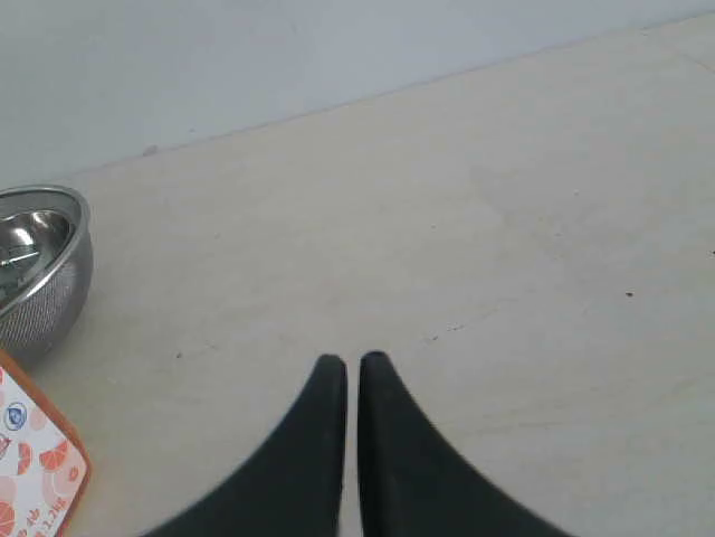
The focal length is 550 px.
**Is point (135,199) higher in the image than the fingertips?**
yes

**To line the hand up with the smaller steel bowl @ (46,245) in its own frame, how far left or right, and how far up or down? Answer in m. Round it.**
0.25 m left, 0.09 m down

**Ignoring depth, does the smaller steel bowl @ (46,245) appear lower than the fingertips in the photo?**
no

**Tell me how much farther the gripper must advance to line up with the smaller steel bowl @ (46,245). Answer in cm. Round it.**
33 cm

